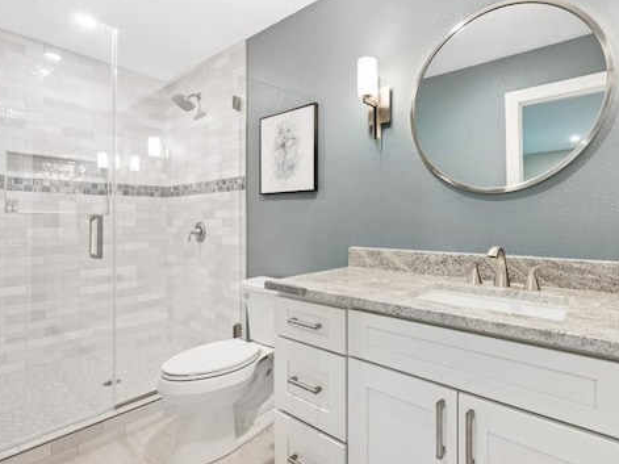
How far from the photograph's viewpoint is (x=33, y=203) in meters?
2.44

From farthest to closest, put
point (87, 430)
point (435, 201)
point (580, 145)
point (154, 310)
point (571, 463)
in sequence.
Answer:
point (154, 310) > point (87, 430) > point (435, 201) > point (580, 145) > point (571, 463)

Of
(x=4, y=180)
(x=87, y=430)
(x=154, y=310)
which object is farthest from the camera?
(x=154, y=310)

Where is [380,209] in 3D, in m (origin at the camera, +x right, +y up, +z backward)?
(0.37, 0.12, -1.75)

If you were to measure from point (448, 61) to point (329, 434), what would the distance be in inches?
62.3

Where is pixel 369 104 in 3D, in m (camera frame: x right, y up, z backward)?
(0.31, 0.63, -1.69)

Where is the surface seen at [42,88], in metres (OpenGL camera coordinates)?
(-1.69, 0.93, -2.43)

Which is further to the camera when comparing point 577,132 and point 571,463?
point 577,132

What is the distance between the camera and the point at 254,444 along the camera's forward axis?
1.90 metres

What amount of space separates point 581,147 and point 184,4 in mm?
2270

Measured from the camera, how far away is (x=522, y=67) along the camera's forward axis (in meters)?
1.26

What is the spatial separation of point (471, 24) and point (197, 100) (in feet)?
7.03

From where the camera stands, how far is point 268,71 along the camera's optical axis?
2.35 metres

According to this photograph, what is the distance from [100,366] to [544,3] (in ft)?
10.5

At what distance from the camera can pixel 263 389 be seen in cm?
204

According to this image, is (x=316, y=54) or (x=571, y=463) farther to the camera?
(x=316, y=54)

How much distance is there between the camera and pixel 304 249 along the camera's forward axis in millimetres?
2137

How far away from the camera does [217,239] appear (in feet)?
8.94

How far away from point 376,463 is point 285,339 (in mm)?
517

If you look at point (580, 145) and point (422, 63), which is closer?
point (580, 145)

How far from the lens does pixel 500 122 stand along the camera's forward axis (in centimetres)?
132

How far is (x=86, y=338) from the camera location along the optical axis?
2.62 meters

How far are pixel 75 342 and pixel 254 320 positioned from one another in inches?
54.4
